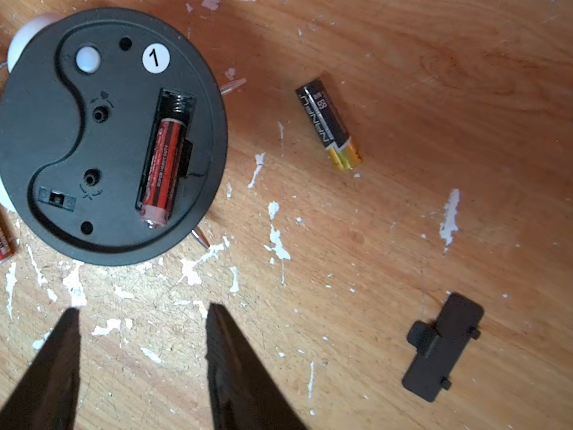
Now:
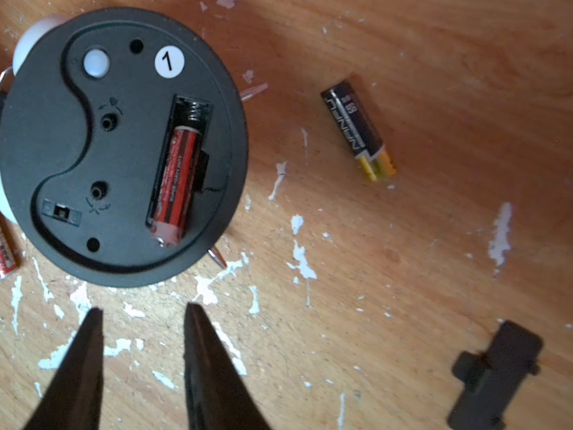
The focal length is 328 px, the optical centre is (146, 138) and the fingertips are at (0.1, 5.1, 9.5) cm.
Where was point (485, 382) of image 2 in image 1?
[434, 347]
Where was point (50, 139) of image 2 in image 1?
[46, 130]
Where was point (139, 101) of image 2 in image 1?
[128, 94]
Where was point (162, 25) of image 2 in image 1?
[149, 25]
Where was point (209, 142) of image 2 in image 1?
[193, 132]
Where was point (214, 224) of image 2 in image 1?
[197, 206]
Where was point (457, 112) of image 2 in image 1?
[415, 108]
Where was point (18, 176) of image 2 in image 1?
[15, 165]
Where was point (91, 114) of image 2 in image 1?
[84, 107]
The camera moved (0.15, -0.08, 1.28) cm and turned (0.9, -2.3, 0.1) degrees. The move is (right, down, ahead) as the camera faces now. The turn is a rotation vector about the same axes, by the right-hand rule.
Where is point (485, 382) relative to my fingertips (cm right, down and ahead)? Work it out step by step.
Same point in image 1: (434, 347)
Lens distortion: small
Without the rotation = (434, 347) rotated by (-0.9, 2.3, -0.1) degrees = (462, 362)
Disparity in x = 462 - 485 = -23 px
Pixels from centre = 462 - 146 = 316 px
Depth = (focal length · move right - pixels from centre · move ahead) / disparity = (328 · 0.15 - 316 · 1.28) / (-23) = (49.2 - 404.48) / (-23) = -355.28 / (-23) = 15.4 cm
Right of the camera ≈ 16.0 cm
Down from the camera ≈ 10.7 cm
Offset = (right, down, depth) - fingertips = (16.0, 10.7, 15.4) - (0.1, 5.1, 9.5) = (15.9, 5.6, 5.9) cm
Between the fingers? no
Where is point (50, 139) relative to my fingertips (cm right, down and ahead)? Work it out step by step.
Same point in image 1: (46, 130)
Lens distortion: small
Without the rotation = (46, 130) rotated by (-0.9, 2.3, -0.1) degrees = (60, 135)
Disparity in x = 60 - 50 = 10 px
Pixels from centre = 60 - 146 = -86 px
Depth = (focal length · move right - pixels from centre · move ahead) / disparity = (328 · 0.15 - (-86) · 1.28) / 10 = (49.2 - (-110.08)) / 10 = 159.28 / 10 = 15.9 cm
Right of the camera = (x - centre x) · depth / focal length = (50 - 146) · 15.9 / 328 = -4.7 cm
Down from the camera = (y - centre y) · depth / focal length = (139 - 138) · 15.9 / 328 = 0.0 cm
Offset = (right, down, depth) - fingertips = (-4.7, 0.0, 15.9) - (0.1, 5.1, 9.5) = (-4.8, -5.1, 6.4) cm
Between the fingers? no
